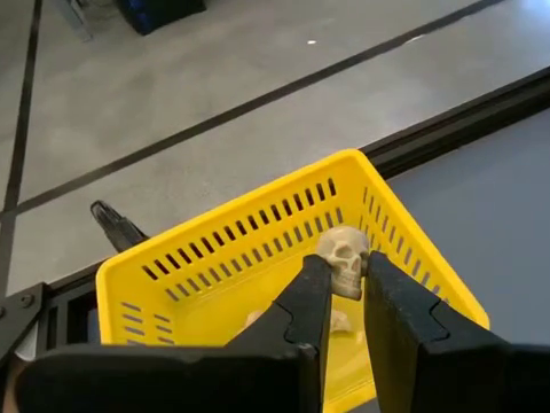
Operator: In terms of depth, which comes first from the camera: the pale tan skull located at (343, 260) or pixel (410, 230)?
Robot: the pale tan skull located at (343, 260)
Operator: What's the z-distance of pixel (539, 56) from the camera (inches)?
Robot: about 55.4in
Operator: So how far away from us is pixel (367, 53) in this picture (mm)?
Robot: about 1631mm
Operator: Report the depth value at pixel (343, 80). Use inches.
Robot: about 62.0in
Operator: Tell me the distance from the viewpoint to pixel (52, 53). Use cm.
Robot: about 240.6cm
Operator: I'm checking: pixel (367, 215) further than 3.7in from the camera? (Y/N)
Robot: Y
